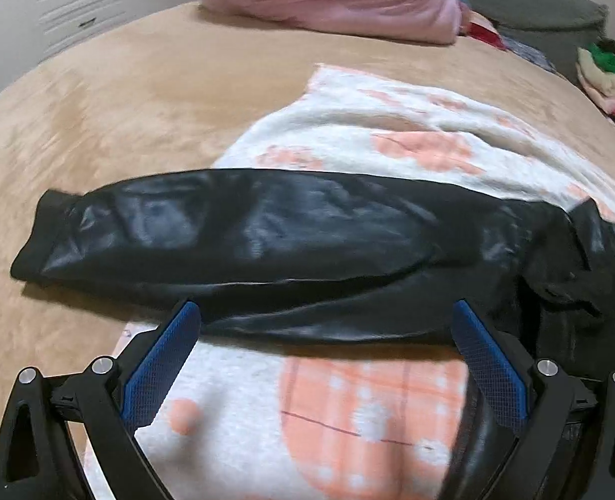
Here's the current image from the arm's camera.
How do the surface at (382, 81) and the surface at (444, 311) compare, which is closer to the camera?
the surface at (444, 311)

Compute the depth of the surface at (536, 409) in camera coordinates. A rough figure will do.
0.05 metres

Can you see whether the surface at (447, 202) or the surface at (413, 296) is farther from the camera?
the surface at (447, 202)

